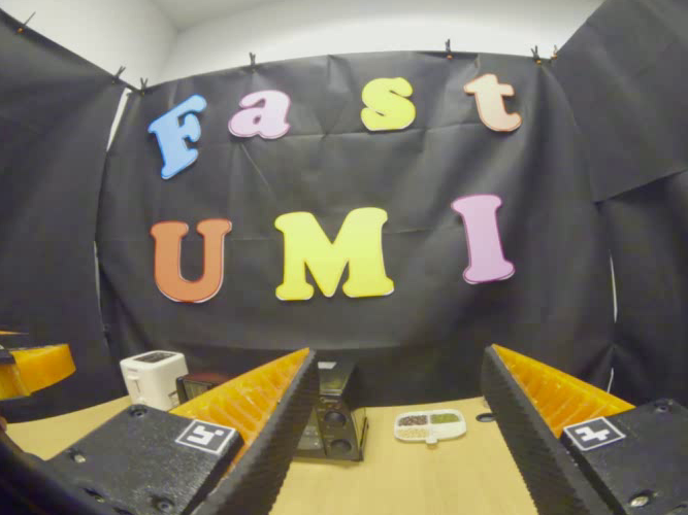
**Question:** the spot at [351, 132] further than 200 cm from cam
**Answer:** nope

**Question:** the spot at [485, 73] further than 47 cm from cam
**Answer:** yep

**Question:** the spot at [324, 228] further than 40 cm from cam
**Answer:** yep

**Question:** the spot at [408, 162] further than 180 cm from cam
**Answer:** nope

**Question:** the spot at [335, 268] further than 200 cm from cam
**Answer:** nope

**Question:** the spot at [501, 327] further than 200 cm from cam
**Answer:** nope

